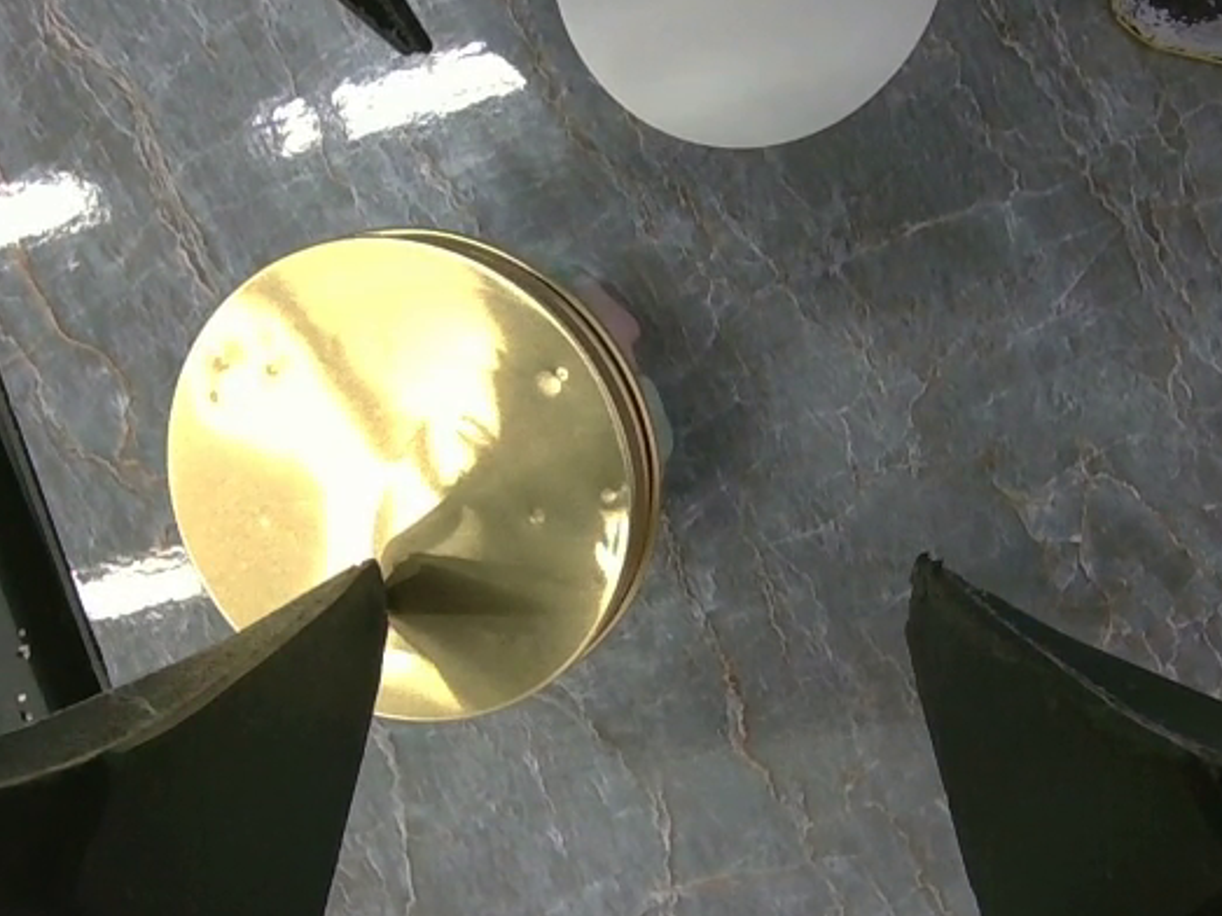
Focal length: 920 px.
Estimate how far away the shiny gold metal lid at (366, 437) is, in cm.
15.0
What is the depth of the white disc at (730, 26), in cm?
19.0
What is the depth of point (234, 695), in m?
0.096
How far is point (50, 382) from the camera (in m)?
0.228
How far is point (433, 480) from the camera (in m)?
0.144
